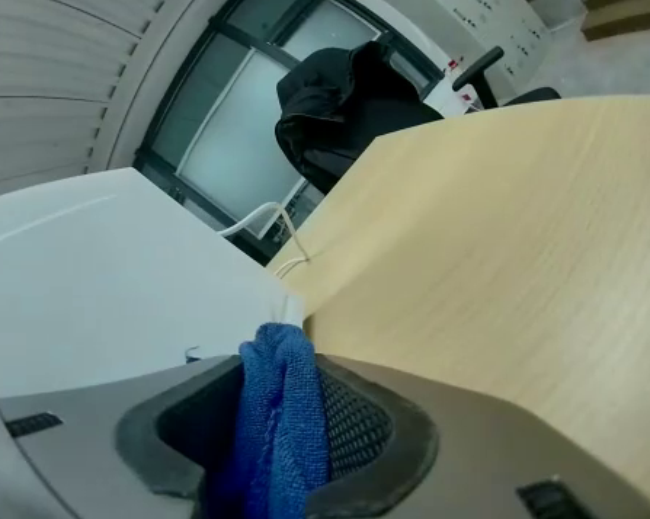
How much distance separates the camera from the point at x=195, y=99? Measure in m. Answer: Roughly 1.969 metres from the viewpoint.
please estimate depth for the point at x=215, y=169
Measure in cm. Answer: The point at x=215, y=169 sits about 229.3 centimetres away.
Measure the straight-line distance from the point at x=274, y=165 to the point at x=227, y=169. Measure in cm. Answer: Approximately 56.7 centimetres.
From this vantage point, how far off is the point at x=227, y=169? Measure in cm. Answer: Somewhere near 230.7 centimetres.
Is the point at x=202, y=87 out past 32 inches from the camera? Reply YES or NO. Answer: YES.
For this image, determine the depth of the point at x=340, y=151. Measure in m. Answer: Around 0.695 metres.
